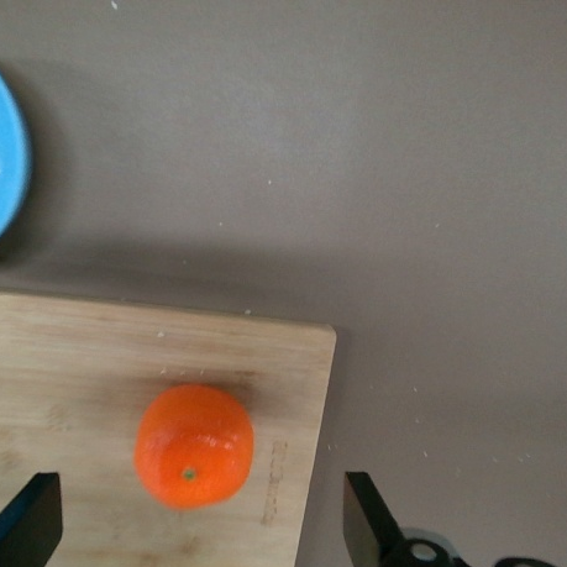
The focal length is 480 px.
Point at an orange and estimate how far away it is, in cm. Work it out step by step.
Location: (195, 437)
Endpoints: (194, 384), (194, 507)
Size in the image = 507 - 384 = 123 px
Actual size ≈ 7.1 cm
Distance from the camera = focal length · actual size / size in the image = 480 · 7.1 / 123 = 27.7 cm
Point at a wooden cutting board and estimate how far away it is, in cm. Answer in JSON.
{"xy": [72, 369], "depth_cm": 31.6}
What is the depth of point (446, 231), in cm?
32.3
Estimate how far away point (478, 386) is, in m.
0.349
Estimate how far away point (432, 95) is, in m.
0.303
